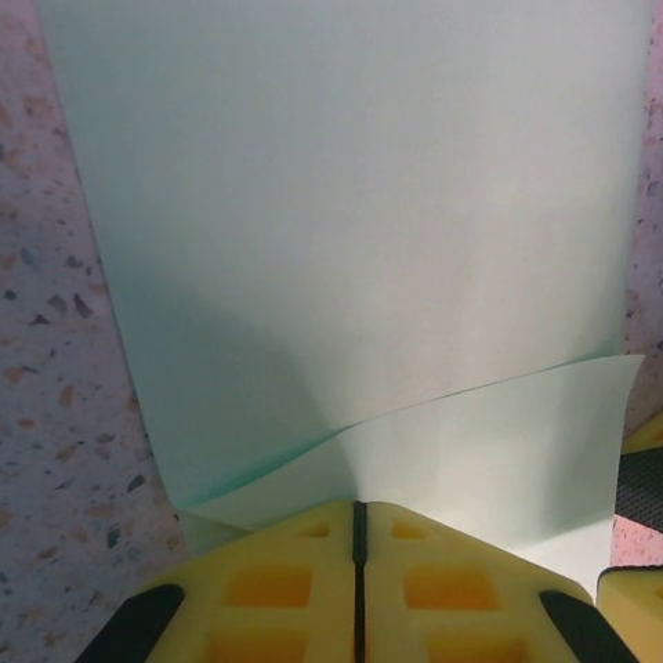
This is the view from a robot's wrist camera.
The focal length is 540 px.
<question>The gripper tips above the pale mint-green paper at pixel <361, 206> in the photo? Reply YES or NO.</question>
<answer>NO.</answer>
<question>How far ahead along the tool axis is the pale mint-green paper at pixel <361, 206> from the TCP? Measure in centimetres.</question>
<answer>1.2 centimetres.</answer>
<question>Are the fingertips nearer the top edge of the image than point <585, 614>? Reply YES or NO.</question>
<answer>YES.</answer>
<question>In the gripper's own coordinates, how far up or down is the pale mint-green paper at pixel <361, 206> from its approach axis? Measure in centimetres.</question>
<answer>Up 5.3 centimetres.</answer>
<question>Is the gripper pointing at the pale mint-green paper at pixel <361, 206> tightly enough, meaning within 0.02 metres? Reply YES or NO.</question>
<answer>NO.</answer>
